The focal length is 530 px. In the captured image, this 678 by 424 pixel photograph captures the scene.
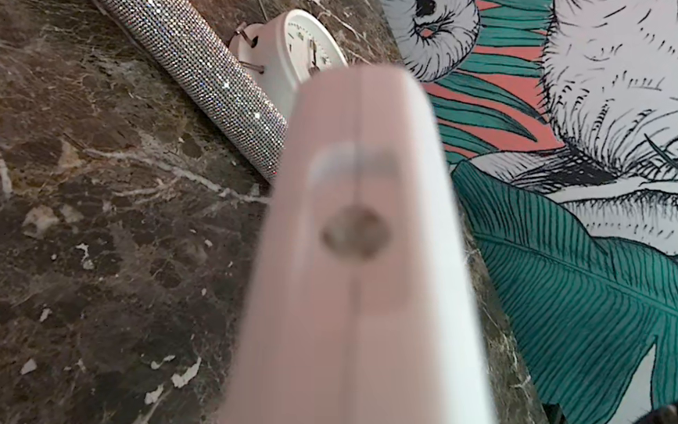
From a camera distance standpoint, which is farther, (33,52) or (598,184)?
(598,184)

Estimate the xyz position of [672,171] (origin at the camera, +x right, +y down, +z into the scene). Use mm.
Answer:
(461, -54, 697)

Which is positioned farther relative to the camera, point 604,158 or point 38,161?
point 604,158

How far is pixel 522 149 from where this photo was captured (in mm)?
798

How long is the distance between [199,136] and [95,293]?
5.02 inches

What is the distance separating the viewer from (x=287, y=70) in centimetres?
38.9

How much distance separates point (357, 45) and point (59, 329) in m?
0.506

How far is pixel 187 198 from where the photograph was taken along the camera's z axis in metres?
0.334

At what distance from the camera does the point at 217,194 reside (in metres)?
0.357

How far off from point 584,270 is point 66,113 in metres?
0.708

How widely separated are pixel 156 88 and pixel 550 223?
2.070 ft

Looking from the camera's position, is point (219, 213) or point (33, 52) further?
point (219, 213)

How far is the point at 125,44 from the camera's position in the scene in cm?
33.2

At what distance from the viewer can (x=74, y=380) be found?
0.249 metres

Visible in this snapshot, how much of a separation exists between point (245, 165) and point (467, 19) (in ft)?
1.911

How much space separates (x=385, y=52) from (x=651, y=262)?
0.463 m

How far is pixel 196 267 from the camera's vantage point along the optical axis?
12.73 inches

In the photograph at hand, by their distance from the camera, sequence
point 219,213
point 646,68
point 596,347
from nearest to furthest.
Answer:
point 219,213
point 646,68
point 596,347

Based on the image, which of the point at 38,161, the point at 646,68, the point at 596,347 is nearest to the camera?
the point at 38,161

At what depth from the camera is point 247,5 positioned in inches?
18.54

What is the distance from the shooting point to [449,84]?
851 millimetres

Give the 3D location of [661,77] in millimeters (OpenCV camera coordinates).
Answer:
(454, -176, 691)

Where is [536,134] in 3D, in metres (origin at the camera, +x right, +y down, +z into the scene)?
(0.306, -0.114, 0.786)
